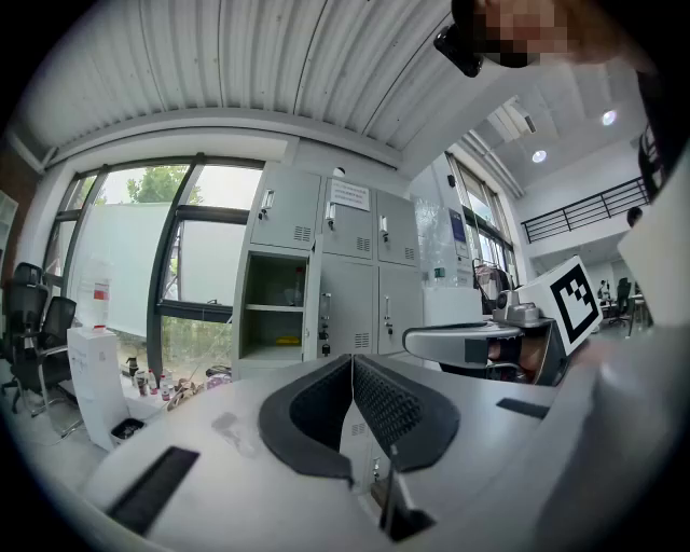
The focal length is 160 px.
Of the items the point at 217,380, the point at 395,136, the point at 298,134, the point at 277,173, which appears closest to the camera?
the point at 277,173

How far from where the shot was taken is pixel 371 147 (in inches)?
56.67

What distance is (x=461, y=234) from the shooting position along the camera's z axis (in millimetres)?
1951

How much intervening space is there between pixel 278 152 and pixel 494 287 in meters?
3.074

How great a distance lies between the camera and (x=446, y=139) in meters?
1.129

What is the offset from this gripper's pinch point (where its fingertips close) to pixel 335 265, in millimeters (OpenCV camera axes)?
(-59, -94, 598)

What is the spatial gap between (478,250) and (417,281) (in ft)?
9.302

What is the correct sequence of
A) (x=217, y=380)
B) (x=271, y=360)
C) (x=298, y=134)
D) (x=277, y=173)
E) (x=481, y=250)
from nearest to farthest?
(x=271, y=360) < (x=277, y=173) < (x=217, y=380) < (x=298, y=134) < (x=481, y=250)

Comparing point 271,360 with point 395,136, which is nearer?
point 271,360

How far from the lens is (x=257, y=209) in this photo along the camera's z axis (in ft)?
2.032

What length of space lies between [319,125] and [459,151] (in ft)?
13.081

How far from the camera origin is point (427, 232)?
3.346ft

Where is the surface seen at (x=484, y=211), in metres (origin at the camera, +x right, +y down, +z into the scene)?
(3.572, -1.649, 3.352)

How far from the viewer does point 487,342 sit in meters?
0.098

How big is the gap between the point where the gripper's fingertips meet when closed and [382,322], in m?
0.673

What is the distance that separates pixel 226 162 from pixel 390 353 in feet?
7.175

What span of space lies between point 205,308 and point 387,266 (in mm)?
1363

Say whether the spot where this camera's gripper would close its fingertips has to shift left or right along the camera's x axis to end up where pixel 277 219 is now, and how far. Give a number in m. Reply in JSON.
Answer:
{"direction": "left", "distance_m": 0.308}

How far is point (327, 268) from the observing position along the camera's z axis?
2.268ft

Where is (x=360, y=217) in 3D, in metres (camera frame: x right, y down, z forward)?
(0.067, -0.296, 0.804)

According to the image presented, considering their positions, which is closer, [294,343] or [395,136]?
[294,343]

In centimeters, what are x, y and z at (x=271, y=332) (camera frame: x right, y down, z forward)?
(-45.5, 34.4, 88.8)

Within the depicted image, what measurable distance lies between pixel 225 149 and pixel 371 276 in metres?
1.855

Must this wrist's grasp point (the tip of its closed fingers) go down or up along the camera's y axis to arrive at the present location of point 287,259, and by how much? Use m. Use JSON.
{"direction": "up", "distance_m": 0.124}

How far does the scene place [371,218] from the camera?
0.828 m

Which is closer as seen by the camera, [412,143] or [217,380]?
[217,380]

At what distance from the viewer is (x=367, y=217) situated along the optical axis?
82.0 centimetres
